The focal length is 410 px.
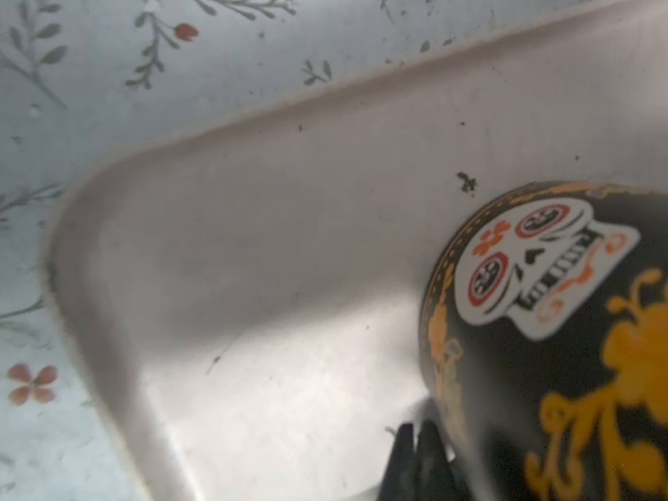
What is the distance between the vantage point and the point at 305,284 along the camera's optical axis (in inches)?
5.63

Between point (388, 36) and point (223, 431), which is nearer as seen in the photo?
point (388, 36)

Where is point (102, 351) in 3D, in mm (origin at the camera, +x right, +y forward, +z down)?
(-67, 143, 28)

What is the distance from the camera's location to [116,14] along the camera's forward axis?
0.130m

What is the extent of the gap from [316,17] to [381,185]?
5.5cm

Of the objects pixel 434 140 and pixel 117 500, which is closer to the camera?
pixel 434 140

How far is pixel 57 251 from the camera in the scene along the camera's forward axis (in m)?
0.139

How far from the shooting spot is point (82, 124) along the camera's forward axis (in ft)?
0.447

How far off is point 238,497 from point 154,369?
0.051 metres

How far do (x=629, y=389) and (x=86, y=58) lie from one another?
0.155 metres

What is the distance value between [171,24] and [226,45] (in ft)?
0.053

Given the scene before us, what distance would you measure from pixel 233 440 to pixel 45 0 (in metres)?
0.138

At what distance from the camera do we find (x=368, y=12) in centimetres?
12.9

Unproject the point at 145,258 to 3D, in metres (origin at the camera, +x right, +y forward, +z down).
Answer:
(-0.056, 0.141, 0.001)

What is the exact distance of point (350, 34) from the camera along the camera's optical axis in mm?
131

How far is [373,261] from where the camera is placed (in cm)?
14.2

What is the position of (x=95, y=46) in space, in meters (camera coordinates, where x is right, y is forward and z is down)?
(-0.068, 0.132, -0.057)

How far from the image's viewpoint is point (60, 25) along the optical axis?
0.131 m

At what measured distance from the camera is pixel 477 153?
13.5 centimetres

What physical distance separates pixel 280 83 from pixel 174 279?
6.7cm
